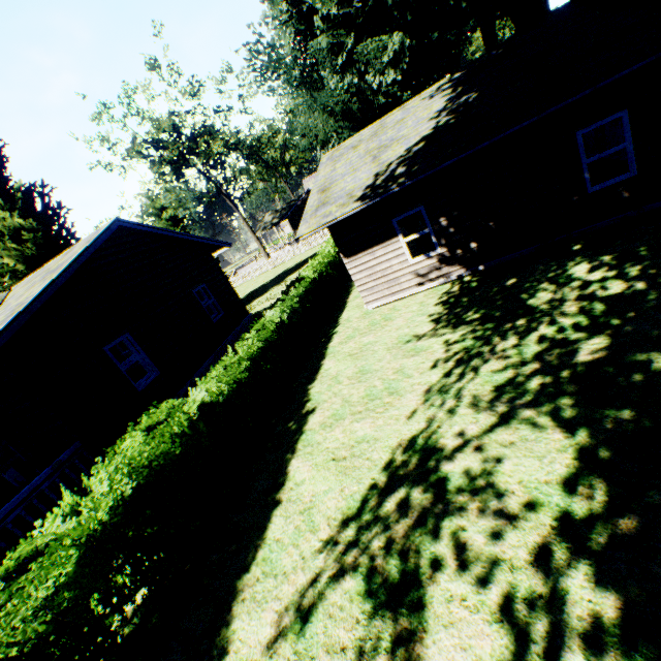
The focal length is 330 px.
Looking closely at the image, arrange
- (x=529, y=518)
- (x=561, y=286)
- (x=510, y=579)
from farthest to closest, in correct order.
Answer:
(x=561, y=286) → (x=529, y=518) → (x=510, y=579)

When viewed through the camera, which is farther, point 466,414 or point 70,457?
point 70,457

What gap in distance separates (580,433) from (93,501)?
22.1ft

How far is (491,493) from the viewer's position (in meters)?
4.31

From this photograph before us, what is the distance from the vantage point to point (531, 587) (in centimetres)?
331

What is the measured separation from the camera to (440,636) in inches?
131

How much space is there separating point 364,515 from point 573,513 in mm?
2636

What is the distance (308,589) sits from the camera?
4.37 metres

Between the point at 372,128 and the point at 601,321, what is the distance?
11.5 m

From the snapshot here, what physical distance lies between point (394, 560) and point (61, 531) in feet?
15.3

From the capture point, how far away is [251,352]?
9.08m

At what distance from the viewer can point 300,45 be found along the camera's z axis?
21234mm

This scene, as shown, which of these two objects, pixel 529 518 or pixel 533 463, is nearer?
pixel 529 518

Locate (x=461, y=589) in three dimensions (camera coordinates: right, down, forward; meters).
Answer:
(1.41, 2.80, 3.57)

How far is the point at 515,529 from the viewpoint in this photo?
3.82 metres

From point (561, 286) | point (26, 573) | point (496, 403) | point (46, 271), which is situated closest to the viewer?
point (26, 573)

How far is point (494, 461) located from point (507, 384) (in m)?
1.65

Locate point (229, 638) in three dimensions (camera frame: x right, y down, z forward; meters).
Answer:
(-1.31, 4.01, 4.30)

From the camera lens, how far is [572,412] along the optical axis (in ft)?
15.6

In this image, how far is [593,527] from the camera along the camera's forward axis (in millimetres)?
3488

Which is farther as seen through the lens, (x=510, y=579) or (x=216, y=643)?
(x=216, y=643)

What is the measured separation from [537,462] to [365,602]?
2797 millimetres

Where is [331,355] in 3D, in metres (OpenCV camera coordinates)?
(0.02, 0.80, 10.49)
